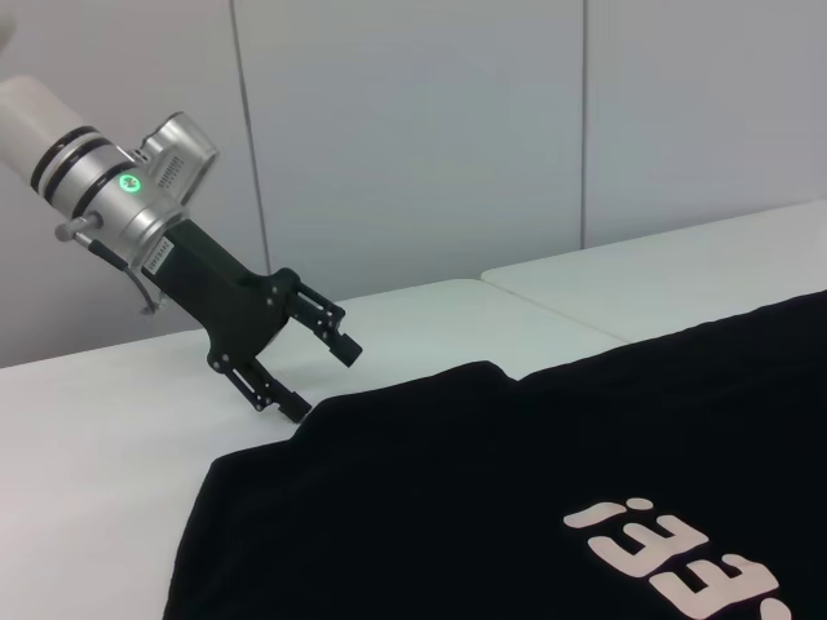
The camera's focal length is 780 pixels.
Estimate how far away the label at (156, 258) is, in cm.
54.2
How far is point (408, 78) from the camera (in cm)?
87.5
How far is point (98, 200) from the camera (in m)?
0.506
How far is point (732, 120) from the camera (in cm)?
101.6
